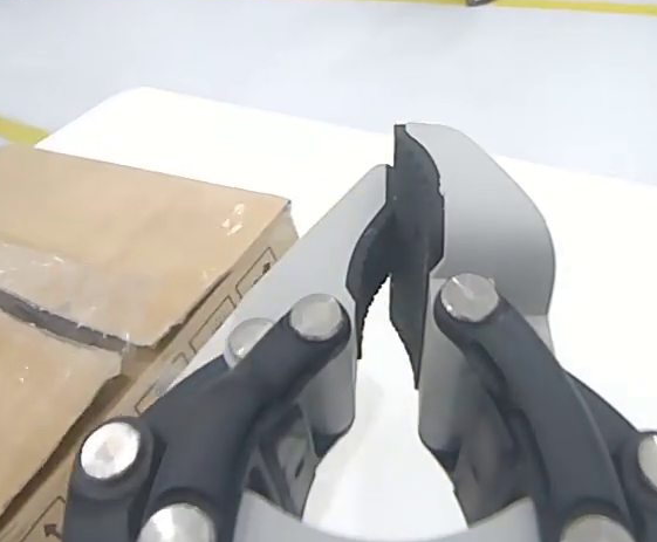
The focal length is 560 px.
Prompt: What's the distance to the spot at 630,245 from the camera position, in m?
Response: 0.446 m

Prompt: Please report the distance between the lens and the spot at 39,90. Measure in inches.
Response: 102.9 in

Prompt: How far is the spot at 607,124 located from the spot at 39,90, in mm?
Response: 2435 mm

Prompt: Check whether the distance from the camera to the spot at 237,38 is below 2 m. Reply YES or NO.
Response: NO

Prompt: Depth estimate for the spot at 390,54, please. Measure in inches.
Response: 82.9 in

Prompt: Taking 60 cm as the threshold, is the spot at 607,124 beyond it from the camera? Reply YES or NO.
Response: YES

